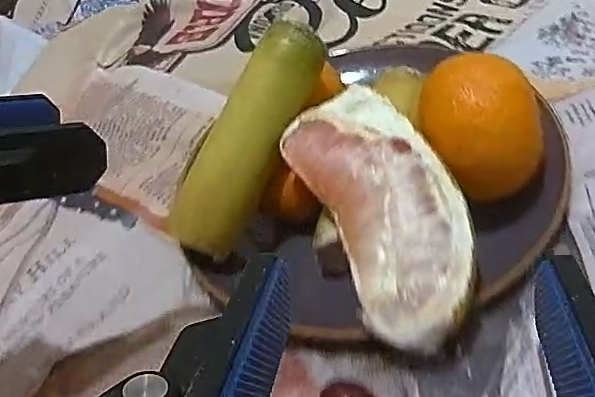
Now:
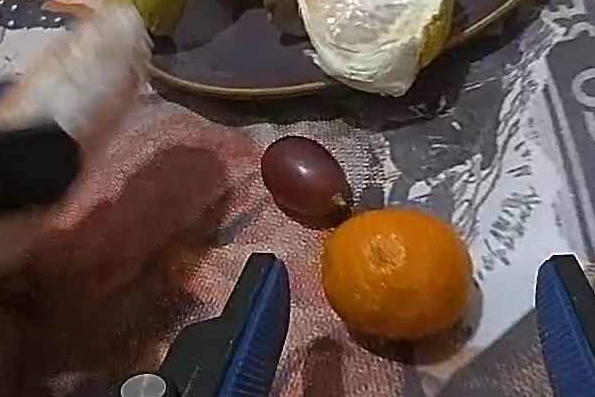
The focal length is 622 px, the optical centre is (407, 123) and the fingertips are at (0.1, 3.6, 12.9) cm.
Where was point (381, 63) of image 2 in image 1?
[417, 333]
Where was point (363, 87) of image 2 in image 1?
[402, 348]
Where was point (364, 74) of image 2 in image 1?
[403, 340]
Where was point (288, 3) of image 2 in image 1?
[336, 256]
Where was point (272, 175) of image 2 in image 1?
out of view
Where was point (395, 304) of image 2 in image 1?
out of view
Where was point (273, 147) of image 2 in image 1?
[329, 389]
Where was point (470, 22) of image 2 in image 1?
[485, 287]
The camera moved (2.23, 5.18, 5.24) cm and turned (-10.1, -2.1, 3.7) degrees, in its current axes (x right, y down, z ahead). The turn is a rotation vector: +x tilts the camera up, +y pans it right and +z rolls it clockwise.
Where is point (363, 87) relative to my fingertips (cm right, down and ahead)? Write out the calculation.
Match in image 1: (402, 348)
Lens distortion: too large to triangulate
Estimated depth ≈ 17.1 cm
Right of the camera = (x - centre x) × depth / focal length = (363 - 407) × 17.1 / 622 = -1.2 cm
Down from the camera = (y - centre y) × depth / focal length = (87 - 123) × 17.1 / 622 = -1.0 cm
Offset = (right, down, depth) - fingertips = (-1.2, -1.0, 17.1) - (0.1, 3.6, 12.9) = (-1.3, -4.6, 4.2) cm
Would the fingertips close on that exact spot? no
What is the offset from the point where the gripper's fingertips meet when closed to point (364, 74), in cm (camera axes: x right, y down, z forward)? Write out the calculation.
Match in image 1: (403, 340)
Lens distortion: too large to triangulate
Estimated depth ≈ 16.8 cm
Right of the camera = (x - centre x) × depth / focal length = (364 - 407) × 16.8 / 622 = -1.2 cm
Down from the camera = (y - centre y) × depth / focal length = (74 - 123) × 16.8 / 622 = -1.3 cm
Offset = (right, down, depth) - fingertips = (-1.2, -1.3, 16.8) - (0.1, 3.6, 12.9) = (-1.3, -4.9, 3.9) cm
Would the fingertips close on that exact spot? no
